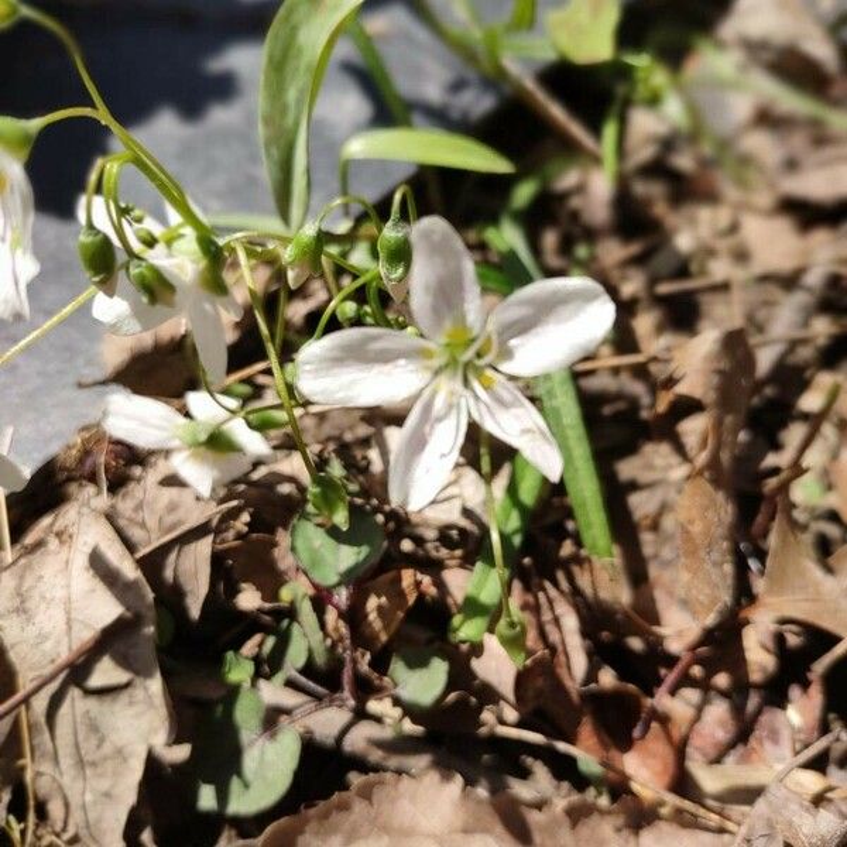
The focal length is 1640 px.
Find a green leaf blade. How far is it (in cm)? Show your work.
Pixel: (425, 150)
Endpoints: (345, 143), (513, 164)
Size in pixels = sqrt((513 - 345)^2 + (164 - 143)^2) = 169 px
Physical size: about 1.4 cm
Distance from the camera = focal length * physical size / size in pixels = 1640 * 1.4 / 169 = 13.6 cm
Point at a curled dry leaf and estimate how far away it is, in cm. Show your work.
Pixel: (712, 470)
Endpoints: (703, 626), (717, 332)
Size in pixels = sqrt((717 - 703)^2 + (626 - 332)^2) = 294 px
Physical size: about 2.2 cm
Distance from the camera = focal length * physical size / size in pixels = 1640 * 2.2 / 294 = 12.3 cm
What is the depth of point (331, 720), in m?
0.12
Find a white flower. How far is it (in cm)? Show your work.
Pixel: (459, 362)
Endpoints: (315, 401), (609, 297)
Size in pixels = sqrt((609 - 315)^2 + (401 - 297)^2) = 312 px
Physical size: about 2.0 cm
Distance from the camera = focal length * physical size / size in pixels = 1640 * 2.0 / 312 = 10.5 cm
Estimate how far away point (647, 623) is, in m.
0.12
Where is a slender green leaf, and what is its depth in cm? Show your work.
Pixel: (576, 460)
Endpoints: (554, 374), (603, 558)
Size in pixels = sqrt((603 - 554)^2 + (558 - 374)^2) = 190 px
Physical size: about 1.5 cm
Distance from the camera = focal length * physical size / size in pixels = 1640 * 1.5 / 190 = 12.9 cm
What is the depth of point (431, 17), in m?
0.15
